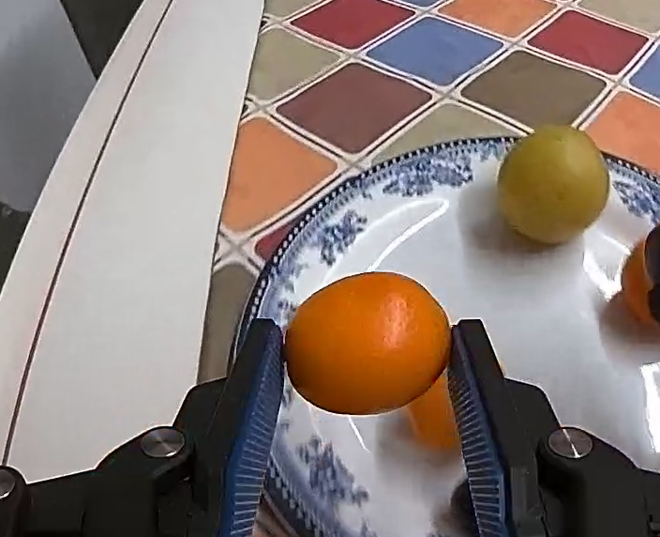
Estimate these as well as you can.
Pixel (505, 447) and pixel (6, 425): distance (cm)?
Approximately 22.4 centimetres
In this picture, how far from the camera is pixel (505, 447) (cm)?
Approximately 8.1 centimetres
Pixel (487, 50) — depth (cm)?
Approximately 34.0 centimetres
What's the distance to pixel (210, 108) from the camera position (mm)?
Approximately 338 millimetres
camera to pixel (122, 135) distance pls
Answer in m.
Approximately 0.335 metres
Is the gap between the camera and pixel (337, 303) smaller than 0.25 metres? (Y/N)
Y
